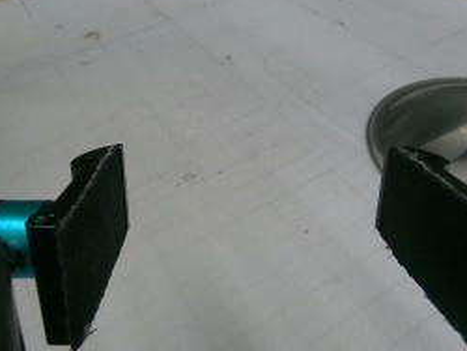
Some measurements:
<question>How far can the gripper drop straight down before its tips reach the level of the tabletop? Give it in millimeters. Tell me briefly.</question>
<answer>The tool tip's height over the tabletop is 110 millimeters.</answer>
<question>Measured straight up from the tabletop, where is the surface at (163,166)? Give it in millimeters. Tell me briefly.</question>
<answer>Relative to the tabletop, the height of the surface at (163,166) is 0 millimeters.</answer>
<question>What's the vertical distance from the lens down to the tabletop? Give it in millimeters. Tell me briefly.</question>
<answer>The lens's height over the tabletop is 194 millimeters.</answer>
